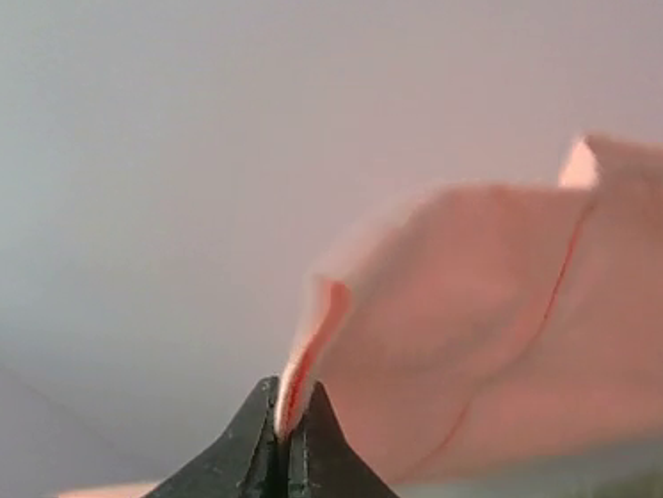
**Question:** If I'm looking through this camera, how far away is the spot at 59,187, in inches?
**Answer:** Somewhere near 28.3 inches.

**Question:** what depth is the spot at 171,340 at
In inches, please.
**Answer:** Maybe 32.6 inches.

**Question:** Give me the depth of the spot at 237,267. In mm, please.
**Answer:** Looks like 724 millimetres.

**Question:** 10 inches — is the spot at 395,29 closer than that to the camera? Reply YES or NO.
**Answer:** NO.

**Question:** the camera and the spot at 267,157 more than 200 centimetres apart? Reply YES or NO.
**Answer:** NO.

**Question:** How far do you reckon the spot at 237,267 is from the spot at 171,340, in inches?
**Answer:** ~6.6 inches

